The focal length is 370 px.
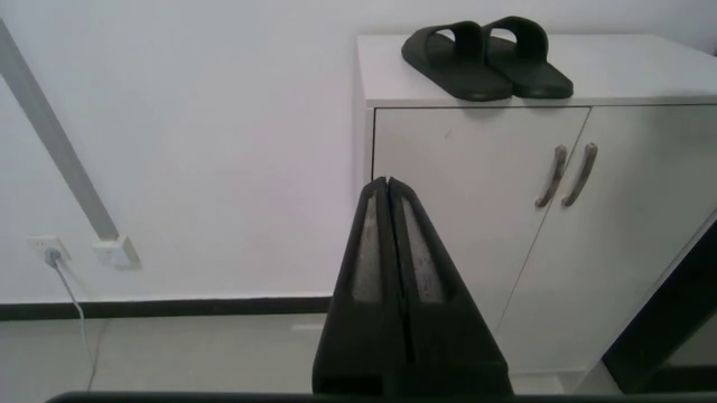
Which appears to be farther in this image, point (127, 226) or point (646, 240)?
point (127, 226)

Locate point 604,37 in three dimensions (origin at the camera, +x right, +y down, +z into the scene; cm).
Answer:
(41.5, -28.2, 60.5)

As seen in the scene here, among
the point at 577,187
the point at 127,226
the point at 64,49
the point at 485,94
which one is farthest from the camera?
the point at 127,226

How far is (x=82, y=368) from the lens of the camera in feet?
2.834

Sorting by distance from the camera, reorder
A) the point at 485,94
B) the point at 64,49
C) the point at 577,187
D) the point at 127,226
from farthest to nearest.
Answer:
the point at 127,226 > the point at 64,49 > the point at 577,187 > the point at 485,94

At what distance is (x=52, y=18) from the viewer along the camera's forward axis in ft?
1.786

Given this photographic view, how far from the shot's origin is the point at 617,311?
0.641m

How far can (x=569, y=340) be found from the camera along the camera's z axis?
2.293 ft

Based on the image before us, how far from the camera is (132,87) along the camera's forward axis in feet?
1.998

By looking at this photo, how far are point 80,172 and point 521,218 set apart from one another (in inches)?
30.64

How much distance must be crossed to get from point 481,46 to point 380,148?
0.179 m

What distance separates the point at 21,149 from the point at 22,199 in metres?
0.126

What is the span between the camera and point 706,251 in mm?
619

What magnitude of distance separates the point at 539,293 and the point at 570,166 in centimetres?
24.7

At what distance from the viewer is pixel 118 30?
1.835 ft

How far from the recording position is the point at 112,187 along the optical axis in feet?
2.362

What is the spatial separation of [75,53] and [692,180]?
0.915 m

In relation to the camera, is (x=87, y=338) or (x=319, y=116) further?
(x=87, y=338)

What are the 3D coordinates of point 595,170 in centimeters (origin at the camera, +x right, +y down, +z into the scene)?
(29.5, -4.4, 44.7)

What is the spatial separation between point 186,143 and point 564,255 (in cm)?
66.4

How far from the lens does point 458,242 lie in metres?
0.505

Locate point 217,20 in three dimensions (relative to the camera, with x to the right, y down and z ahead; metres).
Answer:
(-0.213, -0.286, 0.560)
